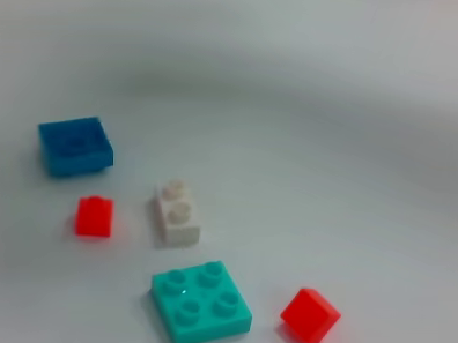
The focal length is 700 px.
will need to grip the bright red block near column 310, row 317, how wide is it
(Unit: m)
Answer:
0.018 m
